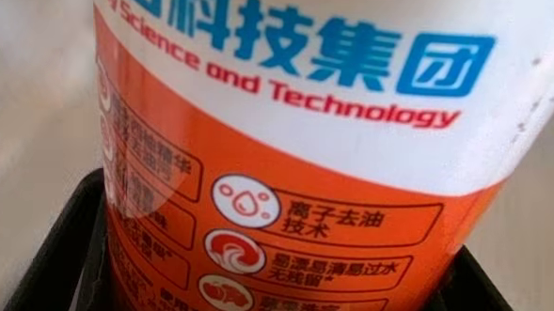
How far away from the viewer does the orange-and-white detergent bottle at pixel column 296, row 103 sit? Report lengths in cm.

6.2

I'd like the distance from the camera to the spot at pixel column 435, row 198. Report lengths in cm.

7.3

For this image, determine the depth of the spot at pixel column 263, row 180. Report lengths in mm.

68

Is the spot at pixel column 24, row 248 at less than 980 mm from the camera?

yes

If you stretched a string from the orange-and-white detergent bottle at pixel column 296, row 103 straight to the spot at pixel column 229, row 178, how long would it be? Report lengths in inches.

0.5

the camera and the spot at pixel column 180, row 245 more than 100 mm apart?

no

